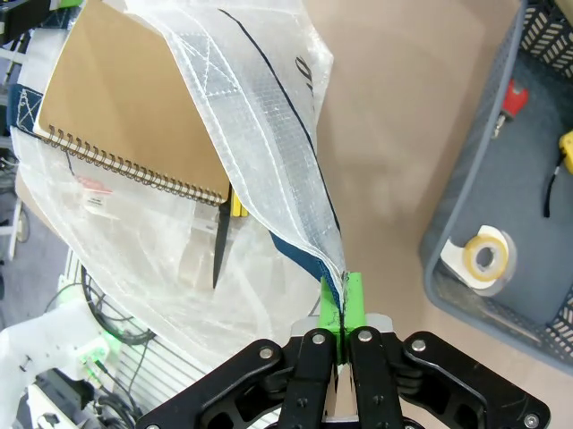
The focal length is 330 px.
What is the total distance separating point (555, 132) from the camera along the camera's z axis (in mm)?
276

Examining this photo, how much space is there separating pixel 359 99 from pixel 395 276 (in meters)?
0.20

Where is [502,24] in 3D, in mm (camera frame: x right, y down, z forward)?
(285, -257, 293)

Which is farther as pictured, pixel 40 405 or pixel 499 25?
pixel 40 405

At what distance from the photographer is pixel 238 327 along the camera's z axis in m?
0.37

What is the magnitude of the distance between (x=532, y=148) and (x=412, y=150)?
0.489ft

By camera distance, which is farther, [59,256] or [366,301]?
[59,256]

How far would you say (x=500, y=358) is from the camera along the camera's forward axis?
0.961 feet

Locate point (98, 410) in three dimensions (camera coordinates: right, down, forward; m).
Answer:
(-0.486, 0.497, 0.673)

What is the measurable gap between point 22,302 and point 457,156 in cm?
313.6

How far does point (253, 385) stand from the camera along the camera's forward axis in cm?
9.3

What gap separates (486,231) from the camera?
0.30m

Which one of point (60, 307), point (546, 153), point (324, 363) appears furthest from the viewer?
point (60, 307)

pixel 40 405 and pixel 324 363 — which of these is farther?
pixel 40 405

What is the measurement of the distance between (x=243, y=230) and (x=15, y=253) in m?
2.89

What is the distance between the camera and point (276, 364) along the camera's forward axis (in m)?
0.10

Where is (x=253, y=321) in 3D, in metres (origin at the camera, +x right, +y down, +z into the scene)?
(-0.032, 0.113, 0.366)

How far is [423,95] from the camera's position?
0.33 metres

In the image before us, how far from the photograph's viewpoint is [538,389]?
0.27 meters

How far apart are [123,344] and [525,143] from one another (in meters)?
0.80

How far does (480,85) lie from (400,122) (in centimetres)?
11.5

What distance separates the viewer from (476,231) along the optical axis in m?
0.30

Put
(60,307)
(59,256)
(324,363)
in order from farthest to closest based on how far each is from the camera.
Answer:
(59,256)
(60,307)
(324,363)
